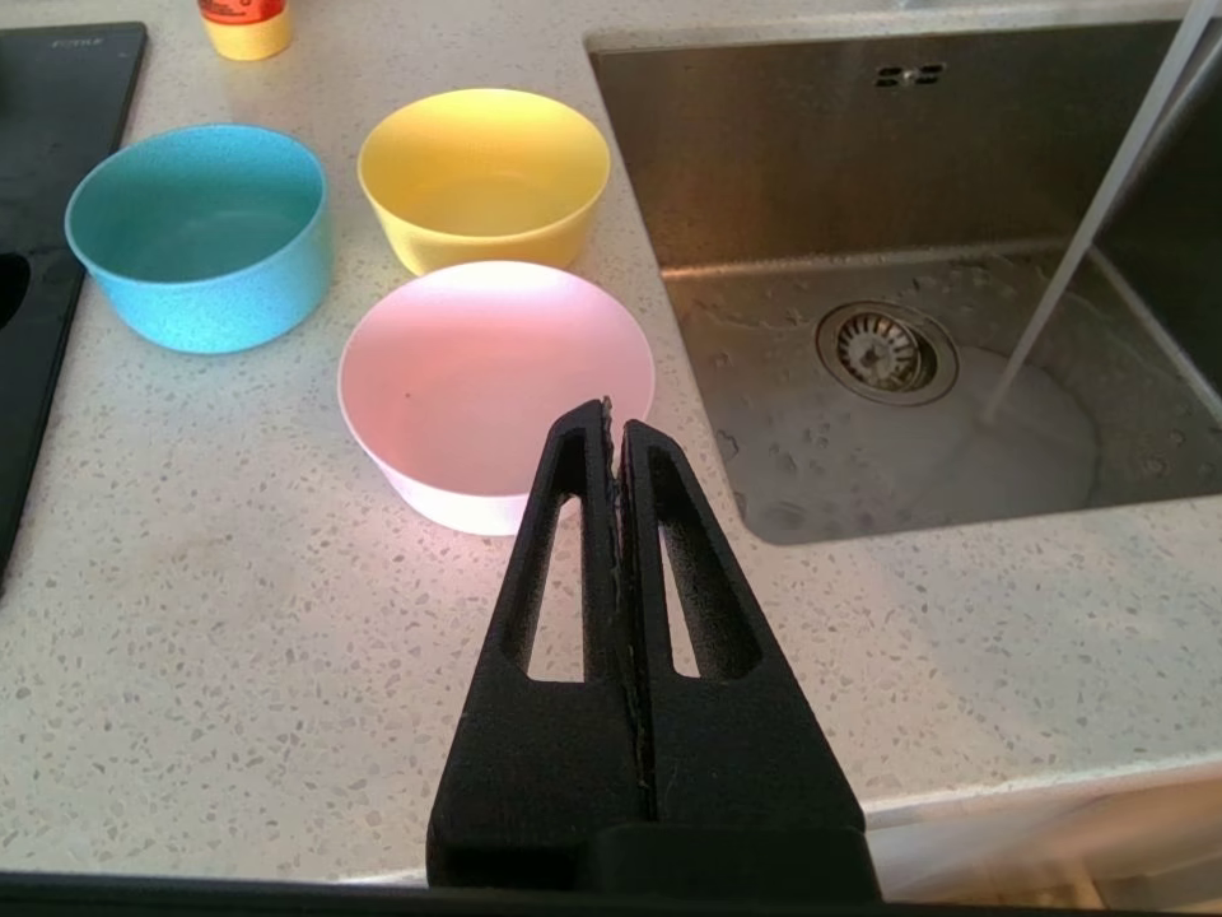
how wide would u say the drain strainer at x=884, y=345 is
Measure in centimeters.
12.1 centimeters
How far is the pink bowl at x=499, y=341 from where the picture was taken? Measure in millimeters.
371 millimeters
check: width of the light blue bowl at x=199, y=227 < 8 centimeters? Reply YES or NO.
NO
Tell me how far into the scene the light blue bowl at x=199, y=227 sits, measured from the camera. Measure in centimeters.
42.1 centimeters
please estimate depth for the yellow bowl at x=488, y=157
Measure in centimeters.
45.1 centimeters
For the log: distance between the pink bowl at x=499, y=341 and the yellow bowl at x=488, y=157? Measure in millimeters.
139 millimeters
